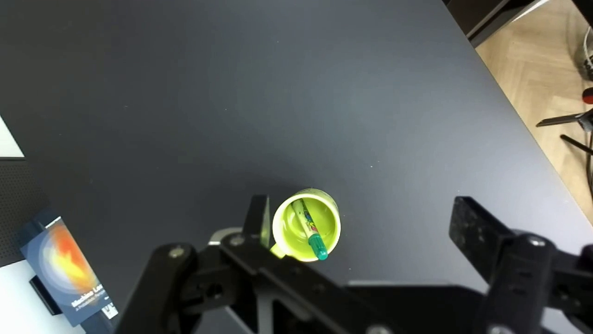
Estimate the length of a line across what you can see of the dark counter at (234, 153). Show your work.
Physical span: about 81.9 cm
Opposite edges: (24, 153), (542, 153)
Span in pixels = 542 - 24 = 518 px
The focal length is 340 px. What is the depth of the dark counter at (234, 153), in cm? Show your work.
Distance = focal length * physical span / span in pixels = 340 * 81.9 / 518 = 53.8 cm
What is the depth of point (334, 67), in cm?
51.4
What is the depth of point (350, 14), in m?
0.509
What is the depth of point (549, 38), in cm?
119.1
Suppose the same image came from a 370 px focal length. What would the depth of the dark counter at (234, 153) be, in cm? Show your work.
Distance = focal length * physical span / span in pixels = 370 * 81.9 / 518 = 58.5 cm
